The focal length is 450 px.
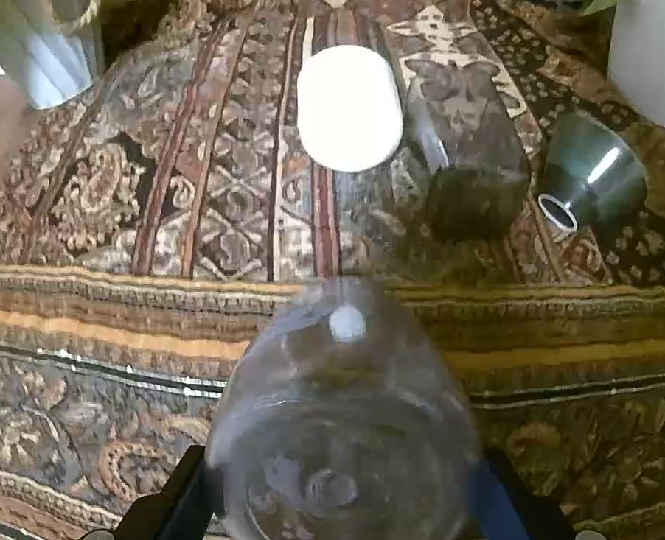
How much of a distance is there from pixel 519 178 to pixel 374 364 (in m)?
0.167

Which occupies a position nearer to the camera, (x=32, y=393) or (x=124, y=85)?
(x=32, y=393)

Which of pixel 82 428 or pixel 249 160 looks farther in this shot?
pixel 249 160

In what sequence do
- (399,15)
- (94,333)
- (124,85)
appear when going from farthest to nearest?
(399,15)
(124,85)
(94,333)

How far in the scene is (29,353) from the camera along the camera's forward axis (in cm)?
23.0

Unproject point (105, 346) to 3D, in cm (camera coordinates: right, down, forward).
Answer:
(-12.9, 4.0, 23.1)

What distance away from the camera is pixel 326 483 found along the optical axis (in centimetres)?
8.7

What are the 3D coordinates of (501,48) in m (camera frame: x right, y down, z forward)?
(0.173, -0.240, 0.413)

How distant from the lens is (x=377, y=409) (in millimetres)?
89

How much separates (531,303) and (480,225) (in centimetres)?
5.3

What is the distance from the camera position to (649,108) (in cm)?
34.7

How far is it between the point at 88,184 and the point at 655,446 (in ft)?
1.364

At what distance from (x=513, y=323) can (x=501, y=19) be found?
0.403m

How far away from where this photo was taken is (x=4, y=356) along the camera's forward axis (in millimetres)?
230

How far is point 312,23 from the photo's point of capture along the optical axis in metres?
0.440

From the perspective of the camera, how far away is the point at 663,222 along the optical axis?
27.5cm

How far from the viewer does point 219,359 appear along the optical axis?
224 millimetres

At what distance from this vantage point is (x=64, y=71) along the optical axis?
1.209ft

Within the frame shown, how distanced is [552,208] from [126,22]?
49.2cm

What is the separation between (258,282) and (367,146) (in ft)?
0.347

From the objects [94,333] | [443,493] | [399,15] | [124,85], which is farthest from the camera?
[399,15]

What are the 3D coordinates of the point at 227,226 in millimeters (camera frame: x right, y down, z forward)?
(-65, -28, 275)

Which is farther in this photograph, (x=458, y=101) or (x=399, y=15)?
(x=399, y=15)
